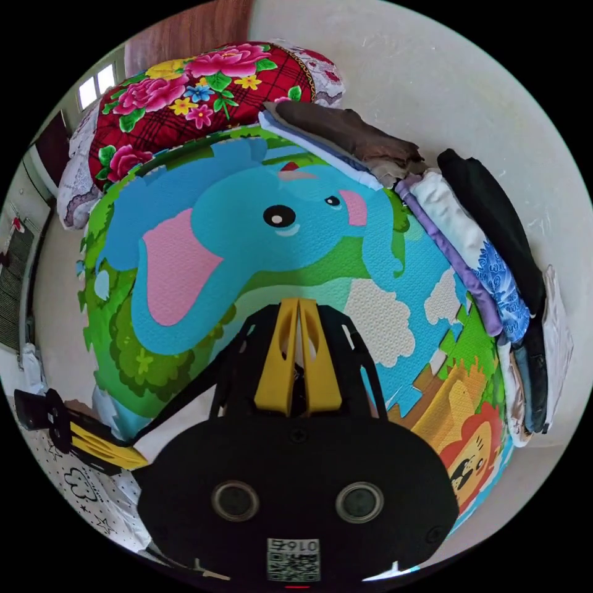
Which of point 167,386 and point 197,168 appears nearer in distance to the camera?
point 167,386

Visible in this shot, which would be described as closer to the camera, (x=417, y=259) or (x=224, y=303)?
(x=224, y=303)

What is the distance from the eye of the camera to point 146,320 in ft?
0.755

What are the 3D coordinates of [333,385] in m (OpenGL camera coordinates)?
(0.014, -0.033, -0.066)

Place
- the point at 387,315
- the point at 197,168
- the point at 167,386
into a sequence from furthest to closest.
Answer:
the point at 197,168 → the point at 387,315 → the point at 167,386

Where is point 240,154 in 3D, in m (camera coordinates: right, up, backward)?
(-0.165, 0.421, -0.374)

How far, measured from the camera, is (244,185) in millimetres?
337

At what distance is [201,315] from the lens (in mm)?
247

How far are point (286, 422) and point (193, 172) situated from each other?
1.804 feet

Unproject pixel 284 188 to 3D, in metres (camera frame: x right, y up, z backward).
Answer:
(-0.032, 0.262, -0.347)

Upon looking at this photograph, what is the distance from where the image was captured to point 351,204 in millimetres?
357

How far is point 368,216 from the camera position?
0.354m

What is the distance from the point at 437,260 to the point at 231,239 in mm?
477

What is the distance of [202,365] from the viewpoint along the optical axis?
226 millimetres

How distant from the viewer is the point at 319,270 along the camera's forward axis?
0.968 ft

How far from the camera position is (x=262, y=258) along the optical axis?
0.288 metres

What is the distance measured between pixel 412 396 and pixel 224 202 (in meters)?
0.529

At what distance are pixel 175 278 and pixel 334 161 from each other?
1.600 ft

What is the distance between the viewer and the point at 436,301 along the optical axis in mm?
313

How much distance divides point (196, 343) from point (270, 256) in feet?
0.605

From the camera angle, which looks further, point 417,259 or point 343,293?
point 417,259

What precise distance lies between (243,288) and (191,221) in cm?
19.3

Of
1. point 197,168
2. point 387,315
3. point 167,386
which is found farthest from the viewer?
point 197,168
